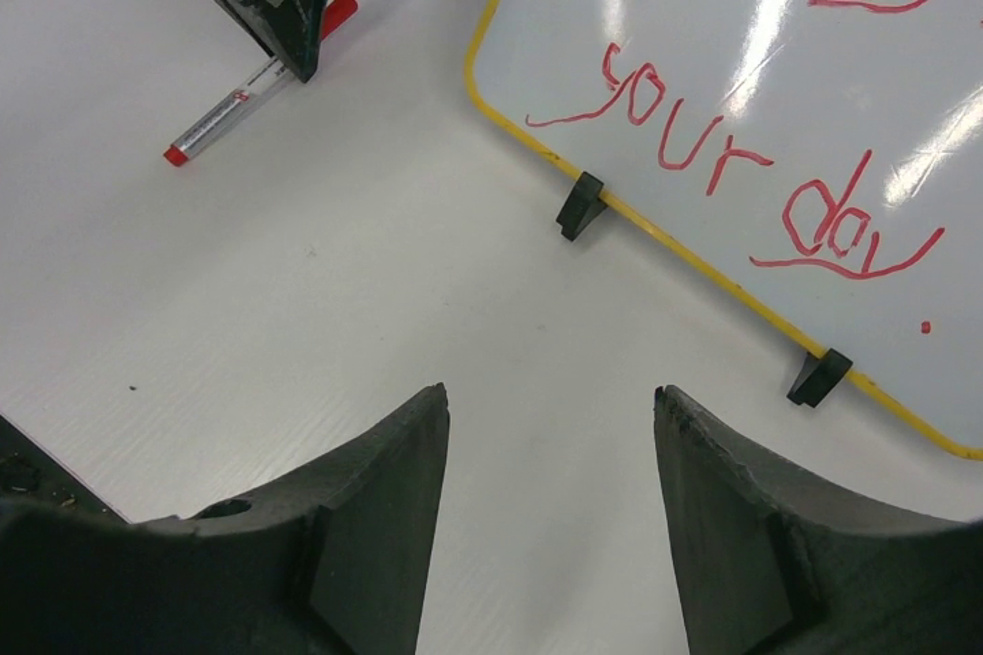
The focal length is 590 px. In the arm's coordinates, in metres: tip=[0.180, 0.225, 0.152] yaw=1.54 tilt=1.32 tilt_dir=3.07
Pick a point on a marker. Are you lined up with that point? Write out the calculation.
Marker: at (264, 82)
Going straight down, the gripper lands at: (510, 491)
Offset right in the image ≈ -0.155 m
Offset up in the image ≈ 0.234 m
Image right, in the arm's axes = (cos(yaw), sin(yaw)) = (cos(1.54), sin(1.54)) = (0.031, 1.000)
Image up, in the arm's axes = (-sin(yaw), cos(yaw)) = (-1.000, 0.031)
Move = offset right × image right + offset up × image up = -0.155 × (0.031, 1.000) + 0.234 × (-1.000, 0.031) = (-0.239, -0.148) m
New position = tip + move = (0.180, 0.225) + (-0.239, -0.148) = (-0.059, 0.077) m
Distance to move = √((-0.239)² + (-0.148)²) = 0.281 m
Lined up (within 0.02 m)? 0.281 ≥ 0.02, so no
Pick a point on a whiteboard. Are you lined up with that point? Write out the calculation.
Whiteboard: at (871, 153)
Going straight down, the gripper lands at: (510, 491)
Offset right in the image ≈ 0.152 m
Offset up in the image ≈ 0.136 m
Image right, in the arm's axes = (cos(yaw), sin(yaw)) = (cos(1.54), sin(1.54)) = (0.031, 1.000)
Image up, in the arm's axes = (-sin(yaw), cos(yaw)) = (-1.000, 0.031)
Move = offset right × image right + offset up × image up = 0.152 × (0.031, 1.000) + 0.136 × (-1.000, 0.031) = (-0.131, 0.156) m
New position = tip + move = (0.180, 0.225) + (-0.131, 0.156) = (0.049, 0.381) m
Distance to move = √((-0.131)² + 0.156²) = 0.204 m
Lined up (within 0.02 m)? 0.204 ≥ 0.02, so no
